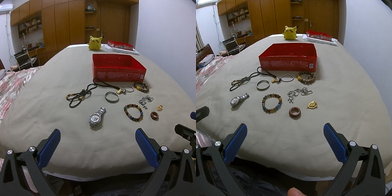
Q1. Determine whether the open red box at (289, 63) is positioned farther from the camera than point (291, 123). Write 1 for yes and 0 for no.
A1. 1

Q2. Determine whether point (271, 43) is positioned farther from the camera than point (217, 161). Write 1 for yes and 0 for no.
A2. 1

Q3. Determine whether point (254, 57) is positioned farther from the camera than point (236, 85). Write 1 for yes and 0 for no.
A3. 1

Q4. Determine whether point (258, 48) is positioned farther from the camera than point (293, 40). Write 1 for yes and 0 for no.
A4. 0

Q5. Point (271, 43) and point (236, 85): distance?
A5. Around 63.1 centimetres

